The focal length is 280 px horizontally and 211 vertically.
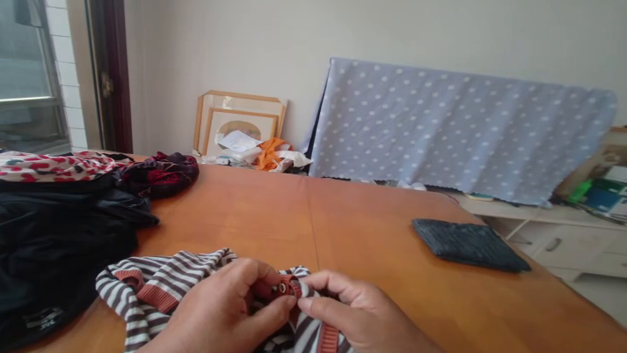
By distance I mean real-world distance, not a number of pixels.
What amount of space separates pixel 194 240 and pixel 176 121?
1271 mm

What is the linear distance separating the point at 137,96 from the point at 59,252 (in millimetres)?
1387

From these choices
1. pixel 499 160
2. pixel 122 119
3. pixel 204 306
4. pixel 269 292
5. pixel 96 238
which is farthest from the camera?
pixel 499 160

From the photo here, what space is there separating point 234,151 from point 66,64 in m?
0.928

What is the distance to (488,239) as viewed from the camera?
649 millimetres

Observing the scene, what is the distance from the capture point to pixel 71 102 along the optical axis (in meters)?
1.182

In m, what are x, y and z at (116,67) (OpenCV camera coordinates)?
(-0.893, -0.652, 1.111)

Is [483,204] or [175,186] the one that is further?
[483,204]

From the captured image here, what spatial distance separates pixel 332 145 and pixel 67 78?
4.377 feet

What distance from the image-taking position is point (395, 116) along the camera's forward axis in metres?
1.400

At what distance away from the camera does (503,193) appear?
1.719m

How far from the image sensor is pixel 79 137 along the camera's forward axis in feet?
4.086

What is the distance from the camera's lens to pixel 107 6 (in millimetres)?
957

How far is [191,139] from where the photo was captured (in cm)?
152.8

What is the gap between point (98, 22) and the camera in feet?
3.157

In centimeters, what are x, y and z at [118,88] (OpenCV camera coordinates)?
(-91.8, -54.6, 115.5)

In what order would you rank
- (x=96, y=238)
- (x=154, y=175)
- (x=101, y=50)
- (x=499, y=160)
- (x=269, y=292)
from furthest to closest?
1. (x=499, y=160)
2. (x=101, y=50)
3. (x=154, y=175)
4. (x=96, y=238)
5. (x=269, y=292)

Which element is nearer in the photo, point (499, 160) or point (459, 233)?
point (459, 233)

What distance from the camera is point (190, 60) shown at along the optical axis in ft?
4.275

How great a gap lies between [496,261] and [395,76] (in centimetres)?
104.9

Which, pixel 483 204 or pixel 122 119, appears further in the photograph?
pixel 483 204

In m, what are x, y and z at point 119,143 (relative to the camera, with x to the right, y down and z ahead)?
(-1.038, -0.235, 1.329)

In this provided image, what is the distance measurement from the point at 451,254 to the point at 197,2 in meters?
1.607
